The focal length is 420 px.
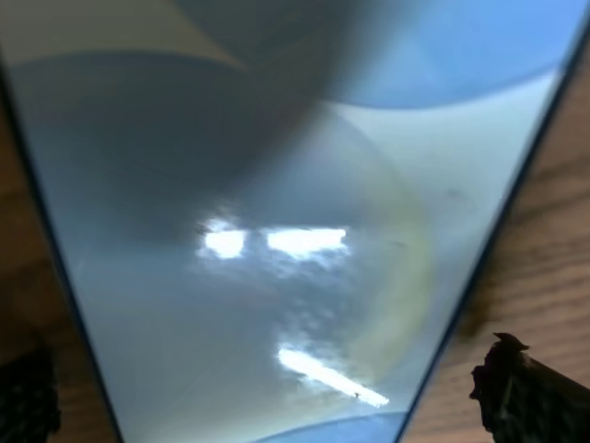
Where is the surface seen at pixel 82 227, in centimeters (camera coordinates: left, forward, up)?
(3.7, 6.9, -0.1)

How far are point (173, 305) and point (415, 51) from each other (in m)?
0.062

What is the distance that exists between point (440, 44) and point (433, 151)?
0.056 feet

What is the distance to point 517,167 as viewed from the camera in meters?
0.075

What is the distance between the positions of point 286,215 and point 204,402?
0.059m

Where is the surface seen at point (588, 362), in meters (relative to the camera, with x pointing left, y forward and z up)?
(-0.078, 0.118, -0.038)

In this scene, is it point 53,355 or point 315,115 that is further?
point 53,355

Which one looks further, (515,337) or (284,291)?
(515,337)

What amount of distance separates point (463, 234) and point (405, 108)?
1.24 inches

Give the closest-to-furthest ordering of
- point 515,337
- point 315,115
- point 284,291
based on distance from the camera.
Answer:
point 315,115, point 284,291, point 515,337

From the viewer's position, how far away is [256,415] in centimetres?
10.7

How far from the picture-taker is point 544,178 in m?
0.078

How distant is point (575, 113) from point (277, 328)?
0.066 meters

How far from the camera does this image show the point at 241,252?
0.075 metres

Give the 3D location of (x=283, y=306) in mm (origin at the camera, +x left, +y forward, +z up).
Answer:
(3, 85, -17)

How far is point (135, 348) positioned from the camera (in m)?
0.088

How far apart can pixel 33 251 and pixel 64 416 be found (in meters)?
0.059

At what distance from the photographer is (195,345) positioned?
8.9 centimetres

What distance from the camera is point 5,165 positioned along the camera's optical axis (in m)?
0.063

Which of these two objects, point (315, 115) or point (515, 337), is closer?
point (315, 115)

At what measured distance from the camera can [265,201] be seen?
7.0cm

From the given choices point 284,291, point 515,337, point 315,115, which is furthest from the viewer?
point 515,337

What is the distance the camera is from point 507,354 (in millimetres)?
90
